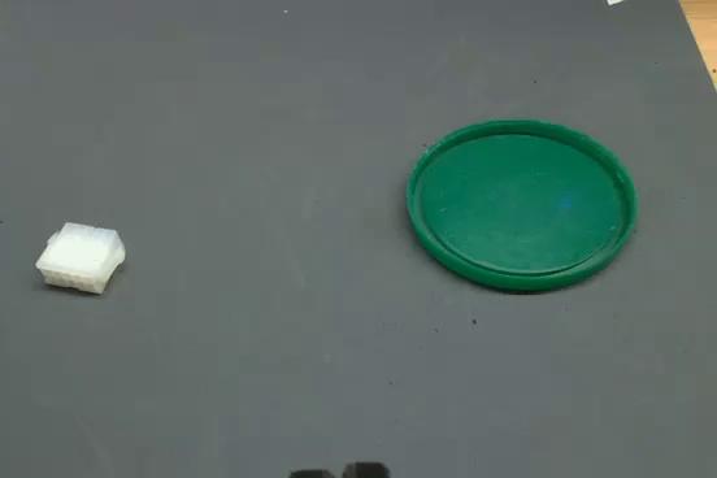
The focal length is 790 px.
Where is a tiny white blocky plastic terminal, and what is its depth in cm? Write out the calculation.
Location: (81, 259)
Endpoints: (45, 250), (120, 264)
Span in pixels = √((120 - 45)² + (264 - 250)²) = 76 px
Actual span ≈ 2.8 cm
Distance from the camera = focal length · actual span / span in pixels = 790 · 2.8 / 76 = 29.1 cm
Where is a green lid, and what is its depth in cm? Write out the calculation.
Location: (522, 204)
Endpoints: (408, 205), (635, 205)
Span in pixels = 635 - 408 = 227 px
Actual span ≈ 8.4 cm
Distance from the camera = focal length · actual span / span in pixels = 790 · 8.4 / 227 = 29.2 cm
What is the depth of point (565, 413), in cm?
25.4
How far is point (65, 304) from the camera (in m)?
0.301
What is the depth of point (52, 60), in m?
0.396
